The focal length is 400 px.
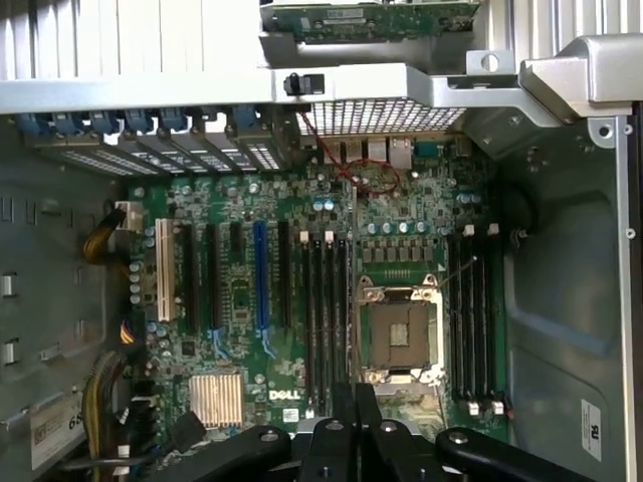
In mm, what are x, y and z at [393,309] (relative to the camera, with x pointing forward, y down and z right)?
(340, 55, 62)

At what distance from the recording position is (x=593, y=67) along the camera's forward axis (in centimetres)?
18.9

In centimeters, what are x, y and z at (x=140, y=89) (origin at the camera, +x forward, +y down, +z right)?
(19.2, -7.6, -8.8)

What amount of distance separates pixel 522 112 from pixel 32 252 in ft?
0.972

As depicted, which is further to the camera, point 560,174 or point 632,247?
point 560,174

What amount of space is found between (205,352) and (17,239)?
0.169m

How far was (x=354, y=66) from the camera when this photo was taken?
0.190m

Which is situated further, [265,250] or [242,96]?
[265,250]

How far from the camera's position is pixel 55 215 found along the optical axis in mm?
263

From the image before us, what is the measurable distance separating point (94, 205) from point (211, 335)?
0.139 m

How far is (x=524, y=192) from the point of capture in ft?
0.975

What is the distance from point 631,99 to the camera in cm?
18.7

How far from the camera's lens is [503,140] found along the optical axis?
0.254m

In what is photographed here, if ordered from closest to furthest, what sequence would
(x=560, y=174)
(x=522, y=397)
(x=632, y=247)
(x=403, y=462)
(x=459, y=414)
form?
(x=403, y=462) → (x=632, y=247) → (x=560, y=174) → (x=522, y=397) → (x=459, y=414)

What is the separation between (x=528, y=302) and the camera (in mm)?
303

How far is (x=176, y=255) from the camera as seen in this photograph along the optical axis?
1.125 ft

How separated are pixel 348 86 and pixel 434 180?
0.174 m

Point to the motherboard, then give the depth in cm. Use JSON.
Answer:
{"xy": [402, 201], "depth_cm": 34.1}
